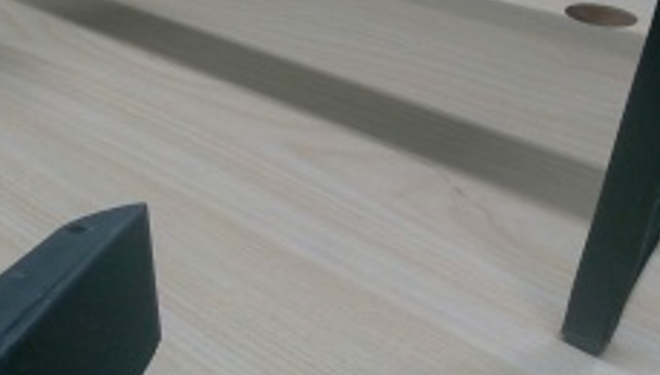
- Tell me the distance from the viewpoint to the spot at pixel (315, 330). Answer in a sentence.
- I'd estimate 25.3 cm.
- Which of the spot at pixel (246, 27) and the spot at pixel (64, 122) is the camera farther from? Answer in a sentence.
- It's the spot at pixel (246, 27).
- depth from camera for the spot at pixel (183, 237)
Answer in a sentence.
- It's 30.1 cm away.
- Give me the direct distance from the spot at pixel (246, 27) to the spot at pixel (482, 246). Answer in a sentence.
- I get 31.5 cm.
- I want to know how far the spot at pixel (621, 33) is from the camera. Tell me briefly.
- 54.0 cm, roughly.
